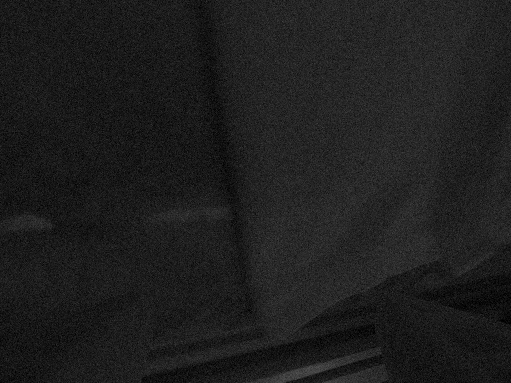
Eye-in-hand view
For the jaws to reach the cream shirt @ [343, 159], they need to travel 2 inches to the right, 1 inch up and 3 inches forward.
